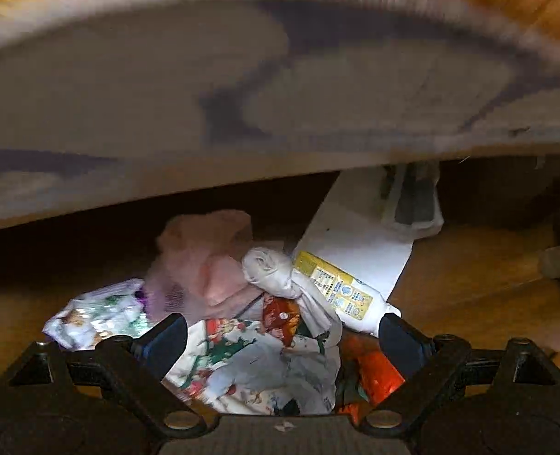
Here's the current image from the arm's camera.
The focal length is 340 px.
the yellow-labelled tube at (343, 293) z distance from camera:
13.4 inches.
the pink tissue wad at (204, 261) range from camera:
12.4 inches.
the printed crumpled wrapper at (260, 367) depth from viewpoint:
12.7 inches.
